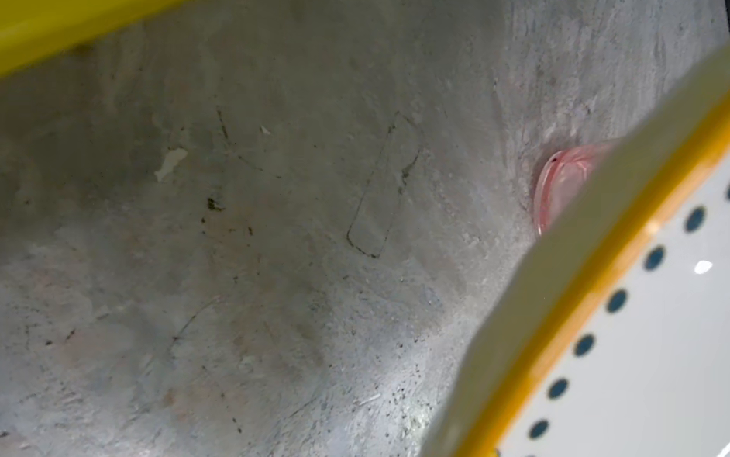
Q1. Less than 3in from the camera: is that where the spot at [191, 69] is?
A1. no

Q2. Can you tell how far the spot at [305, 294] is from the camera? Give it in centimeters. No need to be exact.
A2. 19cm

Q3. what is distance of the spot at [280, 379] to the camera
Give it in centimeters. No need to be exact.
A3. 19cm

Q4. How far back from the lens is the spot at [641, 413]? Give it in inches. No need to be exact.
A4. 4in

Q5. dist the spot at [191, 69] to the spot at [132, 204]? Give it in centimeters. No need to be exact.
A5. 4cm

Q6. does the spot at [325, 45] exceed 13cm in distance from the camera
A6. yes

